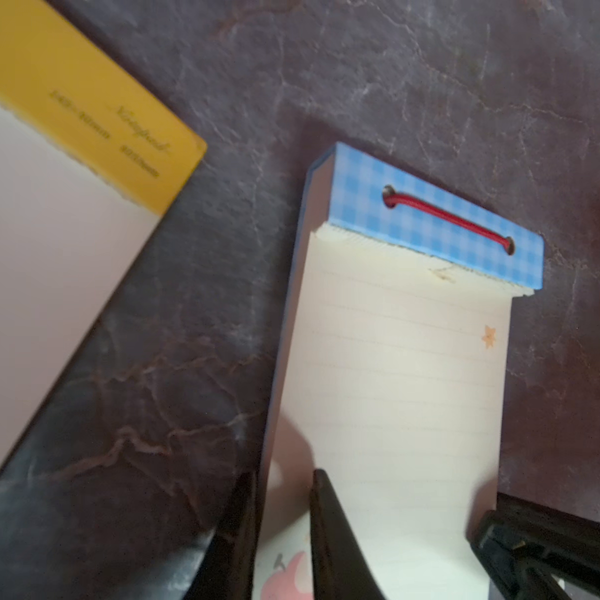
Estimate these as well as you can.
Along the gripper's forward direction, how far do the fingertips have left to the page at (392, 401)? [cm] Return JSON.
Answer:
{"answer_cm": 1.7}
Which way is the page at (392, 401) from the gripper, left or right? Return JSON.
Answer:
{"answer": "right"}
